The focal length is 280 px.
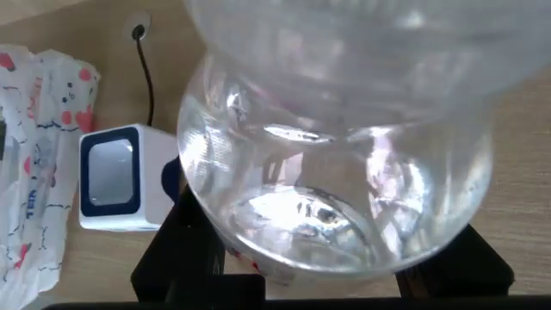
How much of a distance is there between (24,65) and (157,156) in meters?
0.236

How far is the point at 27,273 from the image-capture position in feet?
1.117

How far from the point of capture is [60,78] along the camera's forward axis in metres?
0.377

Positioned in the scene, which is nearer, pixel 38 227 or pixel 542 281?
pixel 542 281

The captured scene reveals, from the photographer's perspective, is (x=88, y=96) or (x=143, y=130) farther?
(x=88, y=96)

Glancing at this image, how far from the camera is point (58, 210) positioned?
36.0 cm

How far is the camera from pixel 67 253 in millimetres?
365

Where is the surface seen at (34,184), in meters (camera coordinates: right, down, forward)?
(-0.296, 0.038, 0.341)

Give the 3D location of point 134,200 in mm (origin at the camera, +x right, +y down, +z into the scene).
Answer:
(-140, 47, 279)

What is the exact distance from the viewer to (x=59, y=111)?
1.214 ft

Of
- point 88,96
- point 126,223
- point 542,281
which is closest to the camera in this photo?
point 542,281

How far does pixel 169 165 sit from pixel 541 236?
328 mm

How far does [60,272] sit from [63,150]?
15.9 cm

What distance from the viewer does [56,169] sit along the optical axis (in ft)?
1.188

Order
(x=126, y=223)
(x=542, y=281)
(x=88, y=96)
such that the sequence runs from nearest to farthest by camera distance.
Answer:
(x=542, y=281), (x=126, y=223), (x=88, y=96)

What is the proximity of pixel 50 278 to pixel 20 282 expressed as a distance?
0.094 ft

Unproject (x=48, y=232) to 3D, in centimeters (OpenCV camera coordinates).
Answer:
(-28.9, 10.0, 35.3)

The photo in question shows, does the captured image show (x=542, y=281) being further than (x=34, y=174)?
No

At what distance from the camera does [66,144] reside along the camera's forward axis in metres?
0.373

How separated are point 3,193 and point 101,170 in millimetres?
137

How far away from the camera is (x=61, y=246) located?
0.361 meters

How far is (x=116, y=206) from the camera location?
0.938 ft

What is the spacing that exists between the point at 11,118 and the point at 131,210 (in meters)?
0.202
